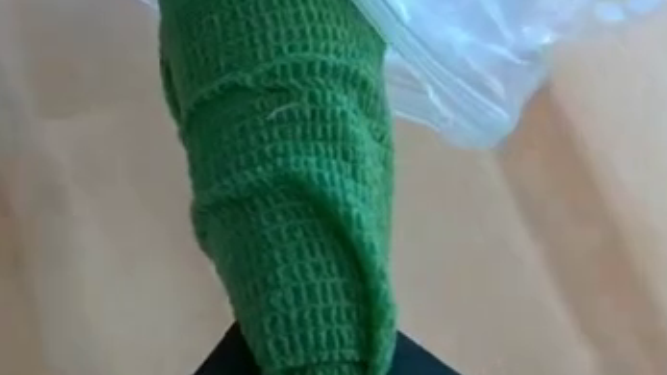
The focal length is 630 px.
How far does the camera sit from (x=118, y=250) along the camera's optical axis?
174 mm

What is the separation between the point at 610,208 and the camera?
0.21 meters

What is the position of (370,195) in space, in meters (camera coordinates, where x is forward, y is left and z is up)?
(0.085, -0.005, -0.001)

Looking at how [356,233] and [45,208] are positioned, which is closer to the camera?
[356,233]

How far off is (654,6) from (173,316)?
20.2cm

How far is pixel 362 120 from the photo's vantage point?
9.1 centimetres

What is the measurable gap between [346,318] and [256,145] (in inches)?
1.01

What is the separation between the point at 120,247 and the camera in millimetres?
174

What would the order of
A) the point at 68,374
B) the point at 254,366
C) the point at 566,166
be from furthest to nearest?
the point at 566,166, the point at 68,374, the point at 254,366

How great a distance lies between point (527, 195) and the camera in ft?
0.68

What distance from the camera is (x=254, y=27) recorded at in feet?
0.29

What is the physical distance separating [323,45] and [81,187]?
0.12m

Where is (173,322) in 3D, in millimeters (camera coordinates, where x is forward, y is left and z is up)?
(171, 46, -38)

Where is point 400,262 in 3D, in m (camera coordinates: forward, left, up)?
(0.192, -0.020, -0.023)

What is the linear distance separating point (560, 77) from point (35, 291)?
0.601 feet

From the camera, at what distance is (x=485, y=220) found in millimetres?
202

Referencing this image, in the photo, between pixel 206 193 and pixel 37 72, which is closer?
pixel 206 193

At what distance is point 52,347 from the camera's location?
16.2cm

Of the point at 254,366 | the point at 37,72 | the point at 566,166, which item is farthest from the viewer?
the point at 566,166

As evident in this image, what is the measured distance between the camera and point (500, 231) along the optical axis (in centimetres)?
20.2

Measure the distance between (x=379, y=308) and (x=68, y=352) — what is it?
0.390 ft

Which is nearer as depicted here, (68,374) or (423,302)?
(68,374)

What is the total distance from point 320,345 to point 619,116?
0.604 ft
